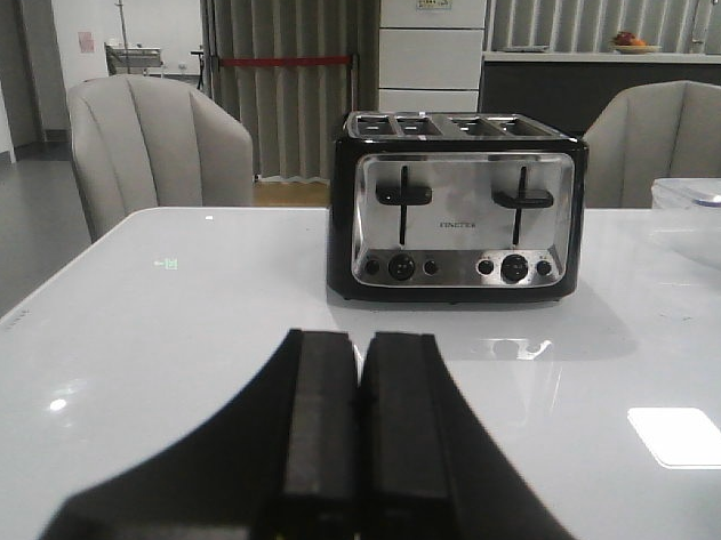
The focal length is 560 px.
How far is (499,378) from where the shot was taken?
18.27 inches

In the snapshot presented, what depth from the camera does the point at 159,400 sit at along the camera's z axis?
0.43 meters

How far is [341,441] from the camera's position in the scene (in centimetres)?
8.2

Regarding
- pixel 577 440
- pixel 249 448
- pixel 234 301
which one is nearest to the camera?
pixel 249 448

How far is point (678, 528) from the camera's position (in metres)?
0.33

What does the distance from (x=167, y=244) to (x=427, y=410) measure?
2.333 feet

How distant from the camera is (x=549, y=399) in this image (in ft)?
1.44

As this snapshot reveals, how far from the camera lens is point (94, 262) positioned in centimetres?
68.8

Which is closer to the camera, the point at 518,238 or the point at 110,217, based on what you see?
the point at 518,238

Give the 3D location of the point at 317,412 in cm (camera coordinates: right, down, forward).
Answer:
(-0.7, 2.2, 8.7)

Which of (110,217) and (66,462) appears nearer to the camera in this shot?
(66,462)

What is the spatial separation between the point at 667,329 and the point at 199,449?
571 mm

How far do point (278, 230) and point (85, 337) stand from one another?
334 millimetres

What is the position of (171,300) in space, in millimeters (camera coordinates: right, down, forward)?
(-197, 32, 592)

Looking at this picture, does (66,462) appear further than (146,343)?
No

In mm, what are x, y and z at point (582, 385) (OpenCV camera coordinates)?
(178, 92, 457)

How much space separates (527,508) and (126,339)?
50.5 cm

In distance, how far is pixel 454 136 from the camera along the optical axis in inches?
21.49

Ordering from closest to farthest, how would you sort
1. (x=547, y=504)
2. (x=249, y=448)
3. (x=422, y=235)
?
(x=249, y=448) → (x=547, y=504) → (x=422, y=235)

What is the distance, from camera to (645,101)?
157.4 cm

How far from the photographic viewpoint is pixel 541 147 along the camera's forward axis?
0.52 meters

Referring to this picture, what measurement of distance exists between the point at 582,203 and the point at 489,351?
17.6 centimetres

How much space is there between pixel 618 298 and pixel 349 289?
29.4 centimetres
